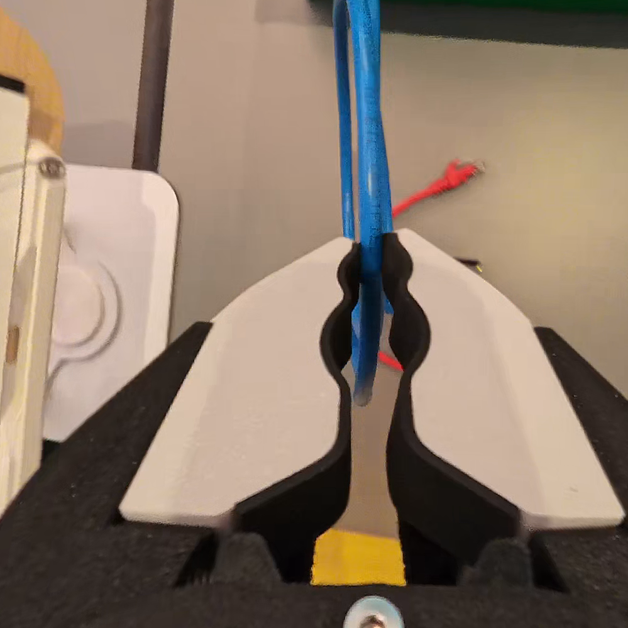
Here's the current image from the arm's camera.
**Question:** Estimate depth: point <175, 171>. Roughly is fine.
**Answer:** ~0.41 metres

**Question:** Which of these two is further from the camera: point <617, 117>, point <192, 71>?
**Answer:** Point <192, 71>

**Question:** Depth estimate for point <278, 259>, please. Roughly is fine.
**Answer:** ~0.39 metres

**Question:** Is the camera more than 0.2 metres away from point <160, 168>? (yes/no)
**Answer:** Yes

**Question:** Need depth of point <190, 427> from the camera. Roughly is fine.
**Answer:** ~0.08 metres

**Question:** Estimate depth: point <44, 436>. Roughly is fine.
**Answer:** ~0.47 metres

**Question:** distance from point <160, 168> to point <44, 436>? Roughly is fine.
**Answer:** ~0.24 metres

**Question:** Determine the distance from point <190, 427> to point <278, 259>. Roughly is fine.
**Answer:** ~0.32 metres

